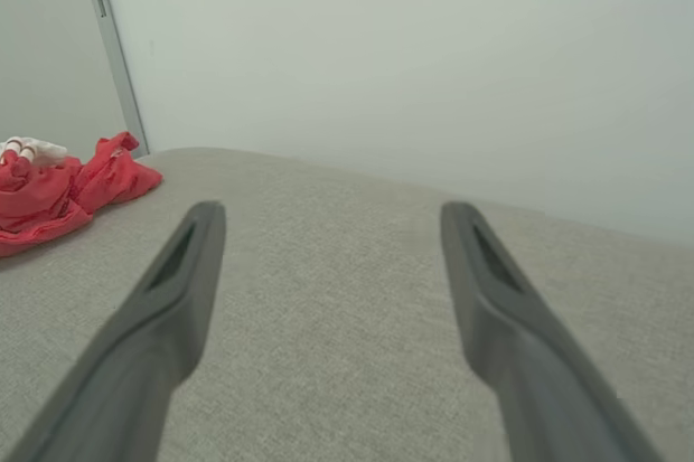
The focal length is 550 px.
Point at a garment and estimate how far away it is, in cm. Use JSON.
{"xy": [3, 207], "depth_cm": 42.4}
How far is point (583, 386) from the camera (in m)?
0.068
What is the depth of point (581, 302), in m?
0.321
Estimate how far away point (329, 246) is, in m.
0.403
